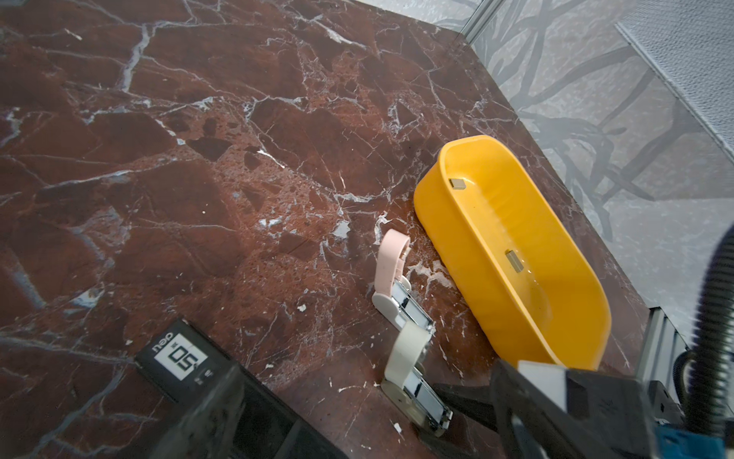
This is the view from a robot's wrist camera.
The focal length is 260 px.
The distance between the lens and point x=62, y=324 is 140 mm.
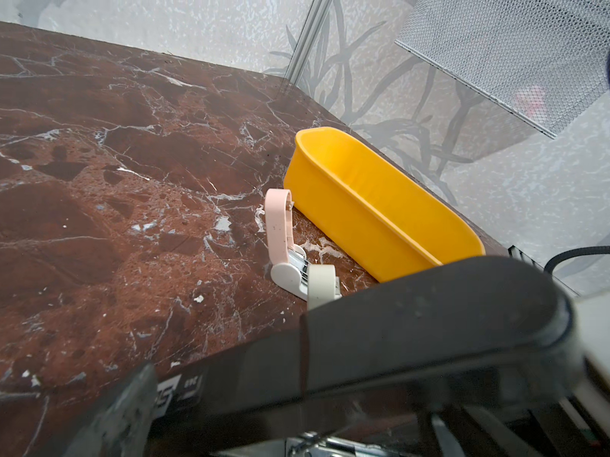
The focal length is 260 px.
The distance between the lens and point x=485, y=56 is 556 mm.
